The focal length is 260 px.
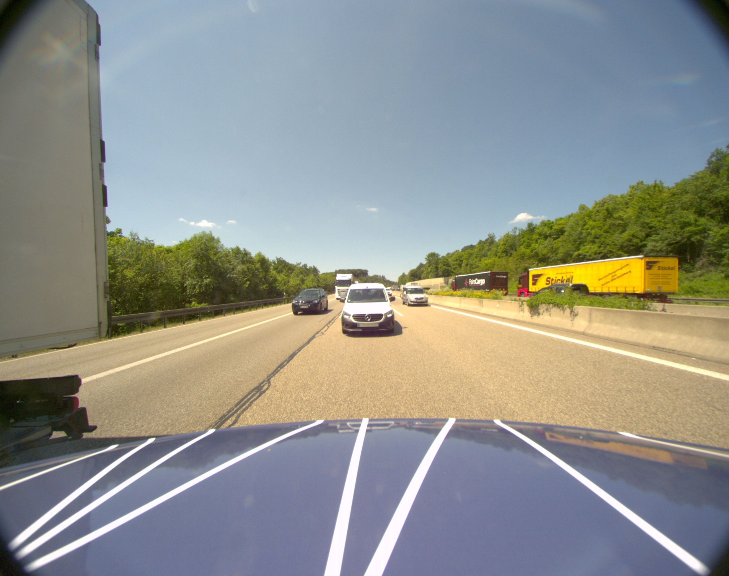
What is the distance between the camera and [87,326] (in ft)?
6.74

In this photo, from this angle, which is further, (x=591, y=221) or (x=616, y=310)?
(x=591, y=221)

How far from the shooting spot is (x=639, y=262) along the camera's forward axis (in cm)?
2008

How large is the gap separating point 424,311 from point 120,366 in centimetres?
1540

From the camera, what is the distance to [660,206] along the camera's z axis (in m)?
35.1

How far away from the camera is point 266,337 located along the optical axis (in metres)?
9.47

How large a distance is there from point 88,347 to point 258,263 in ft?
137

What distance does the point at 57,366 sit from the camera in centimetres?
188

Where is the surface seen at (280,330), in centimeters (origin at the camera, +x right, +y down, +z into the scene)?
(-358, 167, 1078)

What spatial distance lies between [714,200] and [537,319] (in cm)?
3393

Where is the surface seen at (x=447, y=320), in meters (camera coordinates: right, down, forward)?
(4.07, 1.48, 12.80)

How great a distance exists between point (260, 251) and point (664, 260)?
4531cm

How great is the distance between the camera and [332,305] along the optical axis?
2588cm

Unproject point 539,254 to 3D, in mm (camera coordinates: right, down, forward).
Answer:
(36960, -7737, 54641)

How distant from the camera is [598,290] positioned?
12.4 m

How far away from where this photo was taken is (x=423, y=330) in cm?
982

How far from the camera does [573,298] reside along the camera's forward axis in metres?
9.53

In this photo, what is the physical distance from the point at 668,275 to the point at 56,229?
28694mm

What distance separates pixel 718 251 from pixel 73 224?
43343mm

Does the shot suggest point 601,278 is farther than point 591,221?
No

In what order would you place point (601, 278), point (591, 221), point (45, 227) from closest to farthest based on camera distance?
point (45, 227)
point (601, 278)
point (591, 221)

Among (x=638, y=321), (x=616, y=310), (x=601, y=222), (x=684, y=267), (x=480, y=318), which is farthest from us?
(x=601, y=222)

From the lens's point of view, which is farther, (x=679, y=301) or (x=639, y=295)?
(x=639, y=295)
